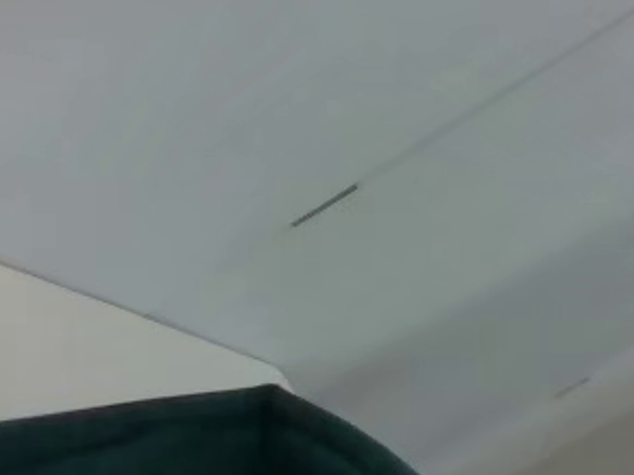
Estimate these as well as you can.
Input: In this photo, does the spot at (587, 256) lie less than 170 centimetres from the point the shot was taken from? Answer yes or no.
Output: Yes.
Input: From this vantage point, how far off is the spot at (123, 16)?
Output: Looks like 49.9 centimetres.
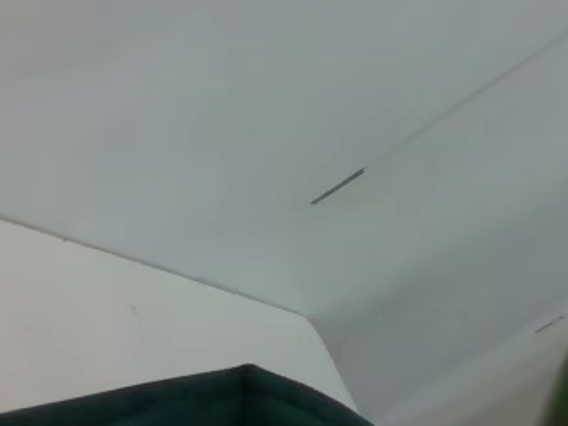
Input: In this photo, does the spot at (164, 145) lie less than 140 centimetres from the point the shot was taken from? Answer yes or no.
Output: Yes.
Input: From this vantage point, how far off is the spot at (294, 120)?
Output: Looks like 62.1 centimetres.
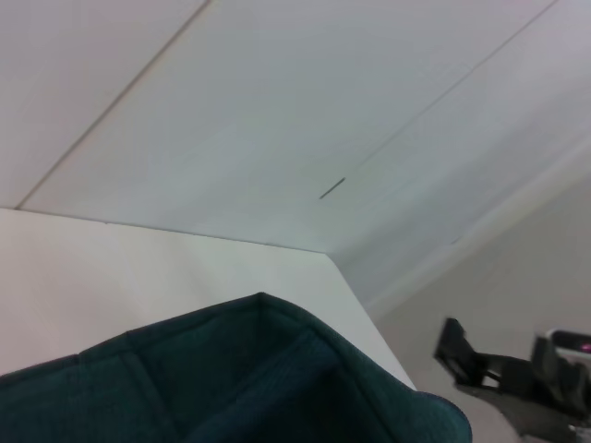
Input: In this photo, does the spot at (448, 180) lie less than 200 centimetres from the point the shot was taken from? Answer yes or no.
Output: Yes.
Input: From this vantage point, how far off is the spot at (101, 282)?
Output: Looks like 47.7 centimetres.
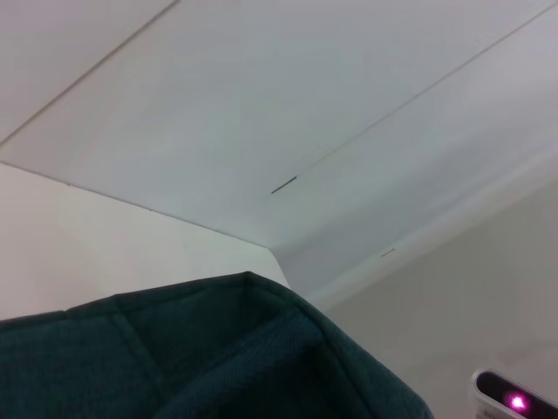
Input: In this photo, does the spot at (172, 202) lie less than 200 centimetres from the point the shot was taken from? Answer yes or no.
Output: Yes.
Input: From this vantage point, how far off is the spot at (150, 219)?
Output: Looks like 62.8 centimetres.
